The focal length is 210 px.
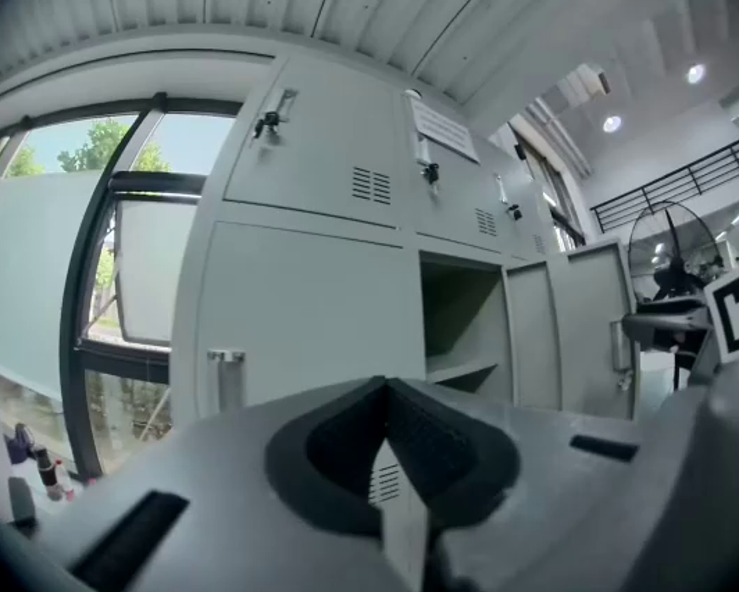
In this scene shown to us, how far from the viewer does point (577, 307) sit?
29.0 cm

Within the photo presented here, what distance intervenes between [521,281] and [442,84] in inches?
65.47

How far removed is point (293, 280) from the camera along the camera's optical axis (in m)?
0.244

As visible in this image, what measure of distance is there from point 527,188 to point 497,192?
0.269m

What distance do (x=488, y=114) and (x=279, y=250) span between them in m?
1.749

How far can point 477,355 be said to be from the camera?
497 mm

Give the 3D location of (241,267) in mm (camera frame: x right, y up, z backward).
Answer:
(-148, 30, -222)

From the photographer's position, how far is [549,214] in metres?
0.838

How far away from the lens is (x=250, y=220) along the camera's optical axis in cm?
23.2

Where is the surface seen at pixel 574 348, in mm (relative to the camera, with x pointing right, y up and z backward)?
(378, -109, -287)

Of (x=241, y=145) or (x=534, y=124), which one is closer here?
(x=241, y=145)

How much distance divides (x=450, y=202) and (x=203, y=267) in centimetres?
42.5

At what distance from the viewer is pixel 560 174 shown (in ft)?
12.224

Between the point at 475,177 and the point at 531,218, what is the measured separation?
28.3cm

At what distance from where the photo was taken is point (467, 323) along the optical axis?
53.4 centimetres

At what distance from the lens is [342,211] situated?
0.926 ft

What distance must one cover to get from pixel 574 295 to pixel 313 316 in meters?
0.458

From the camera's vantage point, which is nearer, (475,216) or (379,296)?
(379,296)

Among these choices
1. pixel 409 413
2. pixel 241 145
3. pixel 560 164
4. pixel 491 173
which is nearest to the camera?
pixel 409 413

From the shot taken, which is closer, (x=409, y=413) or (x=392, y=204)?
(x=409, y=413)

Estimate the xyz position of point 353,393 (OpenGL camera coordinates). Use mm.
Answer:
(-8, -45, -93)

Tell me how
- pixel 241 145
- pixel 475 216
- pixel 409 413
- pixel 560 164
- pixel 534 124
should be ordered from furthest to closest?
1. pixel 560 164
2. pixel 534 124
3. pixel 475 216
4. pixel 241 145
5. pixel 409 413

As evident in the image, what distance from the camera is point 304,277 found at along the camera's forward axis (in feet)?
0.819
